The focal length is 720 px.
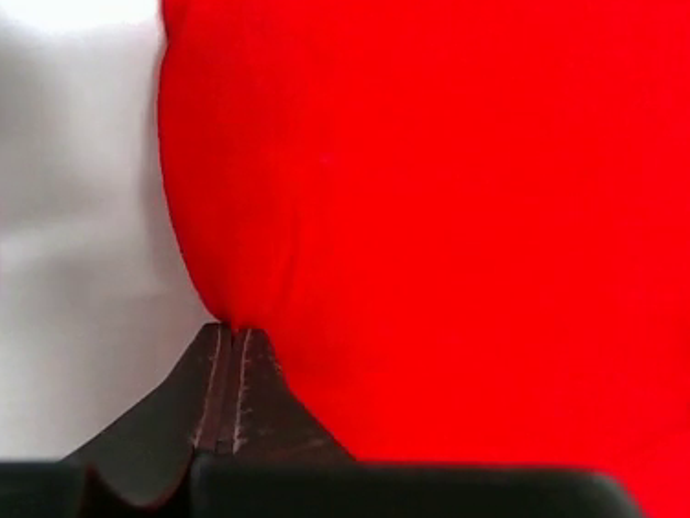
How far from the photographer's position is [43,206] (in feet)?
0.514

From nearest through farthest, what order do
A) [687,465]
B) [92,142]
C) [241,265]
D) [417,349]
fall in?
[92,142] < [241,265] < [417,349] < [687,465]

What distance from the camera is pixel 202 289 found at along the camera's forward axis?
17.5 cm

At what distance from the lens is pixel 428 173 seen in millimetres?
184

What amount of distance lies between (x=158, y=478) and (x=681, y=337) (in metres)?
0.191

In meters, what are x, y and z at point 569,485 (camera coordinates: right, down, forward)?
(0.011, 0.011, 0.035)

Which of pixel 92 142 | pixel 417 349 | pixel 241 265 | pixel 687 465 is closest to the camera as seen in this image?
pixel 92 142

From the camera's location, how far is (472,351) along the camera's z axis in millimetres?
203

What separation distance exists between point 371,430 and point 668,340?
92 mm

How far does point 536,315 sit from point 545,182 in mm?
37

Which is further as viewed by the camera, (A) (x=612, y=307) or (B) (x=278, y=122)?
(A) (x=612, y=307)

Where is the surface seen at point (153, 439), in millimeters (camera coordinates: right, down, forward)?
(-23, 22, 85)

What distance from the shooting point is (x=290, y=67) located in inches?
6.46

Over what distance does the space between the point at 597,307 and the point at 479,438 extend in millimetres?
49

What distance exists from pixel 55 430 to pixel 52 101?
0.084 metres

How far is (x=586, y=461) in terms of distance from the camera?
0.226m

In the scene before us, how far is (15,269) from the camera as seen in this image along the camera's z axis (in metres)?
0.160

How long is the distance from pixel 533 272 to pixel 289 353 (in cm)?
7.0

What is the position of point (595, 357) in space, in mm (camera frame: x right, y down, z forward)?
(71, 28, 215)

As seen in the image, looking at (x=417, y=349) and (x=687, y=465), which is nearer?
(x=417, y=349)

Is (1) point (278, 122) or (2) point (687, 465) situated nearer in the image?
(1) point (278, 122)

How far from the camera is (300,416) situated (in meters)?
0.096

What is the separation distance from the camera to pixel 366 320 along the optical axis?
0.627 feet
